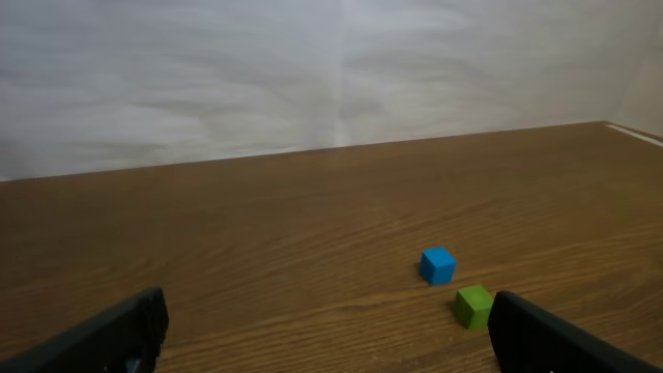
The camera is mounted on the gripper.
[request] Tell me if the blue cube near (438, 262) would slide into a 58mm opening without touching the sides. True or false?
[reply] True
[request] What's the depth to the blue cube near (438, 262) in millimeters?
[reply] 350mm
